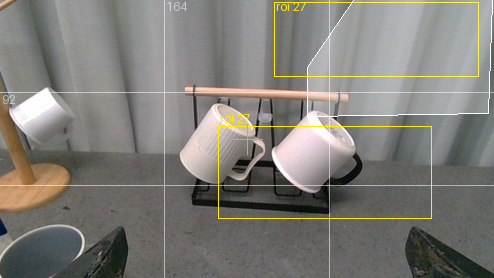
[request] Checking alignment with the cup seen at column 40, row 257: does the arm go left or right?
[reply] left
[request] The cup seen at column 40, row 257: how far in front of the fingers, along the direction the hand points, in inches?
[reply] 7.4
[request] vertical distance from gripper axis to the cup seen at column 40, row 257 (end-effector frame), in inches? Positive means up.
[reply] -8.1
